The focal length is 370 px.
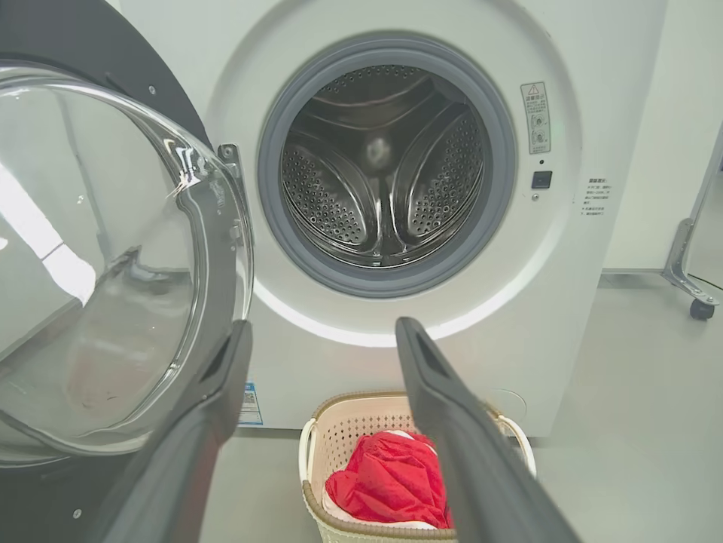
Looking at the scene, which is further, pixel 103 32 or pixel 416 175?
pixel 416 175

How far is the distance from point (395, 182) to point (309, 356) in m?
0.427

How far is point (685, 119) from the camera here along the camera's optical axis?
98.1 cm

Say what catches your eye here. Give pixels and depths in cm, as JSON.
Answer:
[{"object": "wheeled metal stand", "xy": [694, 294], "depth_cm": 106.3}]

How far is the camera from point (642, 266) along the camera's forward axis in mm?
1173

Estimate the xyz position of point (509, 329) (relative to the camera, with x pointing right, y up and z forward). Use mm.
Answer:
(211, -85, 543)

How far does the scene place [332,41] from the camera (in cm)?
41.2

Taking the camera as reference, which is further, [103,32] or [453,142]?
[453,142]

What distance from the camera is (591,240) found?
0.476 metres

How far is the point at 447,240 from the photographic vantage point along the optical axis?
19.80 inches

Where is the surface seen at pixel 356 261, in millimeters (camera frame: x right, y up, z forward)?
(-7, 14, 545)

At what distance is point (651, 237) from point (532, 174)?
3.054 ft

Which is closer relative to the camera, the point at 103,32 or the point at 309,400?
the point at 103,32

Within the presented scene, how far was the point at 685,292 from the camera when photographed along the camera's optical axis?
1.103m

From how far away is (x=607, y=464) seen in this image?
0.710 meters

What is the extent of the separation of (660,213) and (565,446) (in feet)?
2.510

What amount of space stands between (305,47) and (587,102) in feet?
1.015

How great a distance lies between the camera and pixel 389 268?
52.9 centimetres
